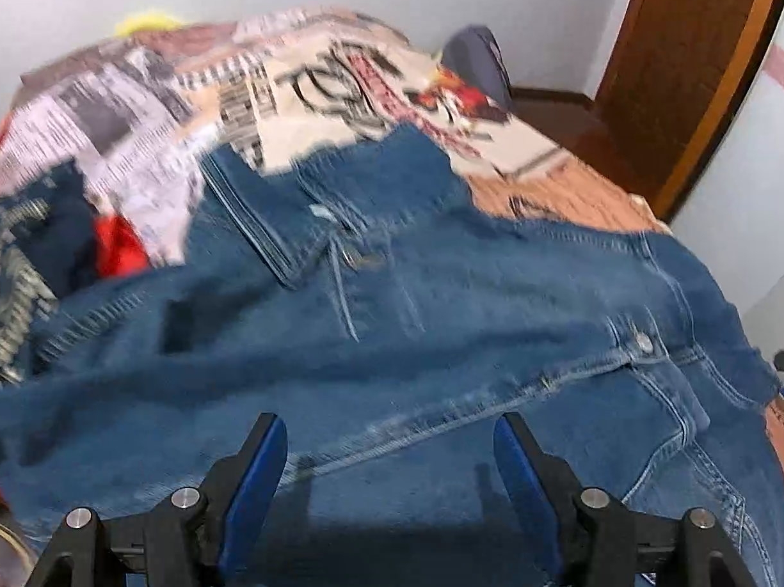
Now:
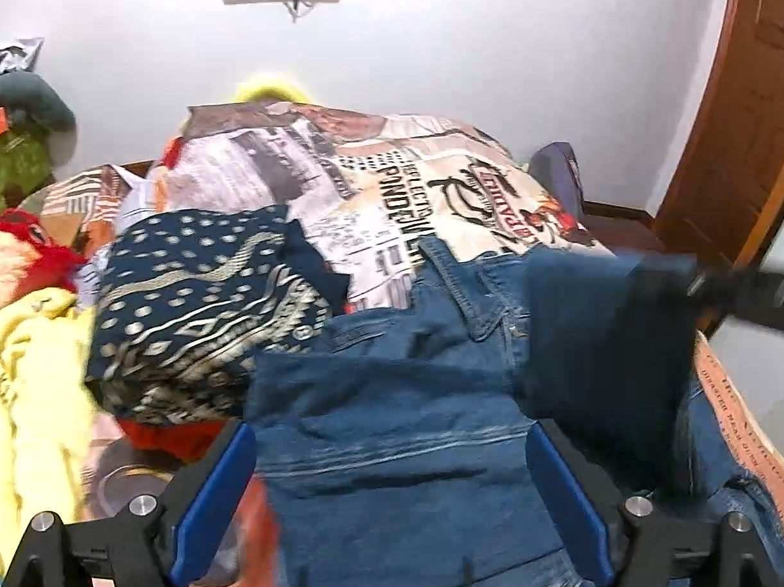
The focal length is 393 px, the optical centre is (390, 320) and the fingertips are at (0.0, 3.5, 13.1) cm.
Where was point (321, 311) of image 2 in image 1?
[47, 305]
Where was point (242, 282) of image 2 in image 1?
out of view
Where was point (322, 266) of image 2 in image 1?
[90, 230]
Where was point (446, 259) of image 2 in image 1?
[234, 176]
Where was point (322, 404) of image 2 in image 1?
[33, 449]
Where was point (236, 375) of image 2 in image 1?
out of view
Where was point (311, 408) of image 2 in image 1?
[25, 456]
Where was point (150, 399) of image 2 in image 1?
out of view
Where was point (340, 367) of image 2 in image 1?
[24, 403]
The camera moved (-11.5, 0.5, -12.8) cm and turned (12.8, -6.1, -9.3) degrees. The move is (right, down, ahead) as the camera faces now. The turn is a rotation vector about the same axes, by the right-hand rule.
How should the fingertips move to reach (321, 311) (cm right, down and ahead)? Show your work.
Match in image 1: (47, 305)
Lens distortion: too large to triangulate
Depth by eye: about 29.8 cm
Right of the camera = (x - centre x) * depth / focal length = (321 - 390) * 29.8 / 393 = -5.2 cm
Down from the camera = (y - centre y) * depth / focal length = (311 - 320) * 29.8 / 393 = -0.7 cm
Offset = (right, down, depth) - fingertips = (-5.2, -0.7, 29.8) - (0.0, 3.5, 13.1) = (-5.2, -4.2, 16.7) cm
If I closed now, would that point be between the fingertips? no
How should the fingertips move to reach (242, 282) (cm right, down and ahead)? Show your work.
Match in image 1: out of view, so can't triangulate
Depth by eye: about 31.6 cm
Right of the camera: about -12.6 cm
Down from the camera: about -3.2 cm
Offset = (right, down, depth) - fingertips = (-12.6, -3.2, 31.6) - (0.0, 3.5, 13.1) = (-12.6, -6.7, 18.5) cm
If I closed now, would that point be between the fingertips? no
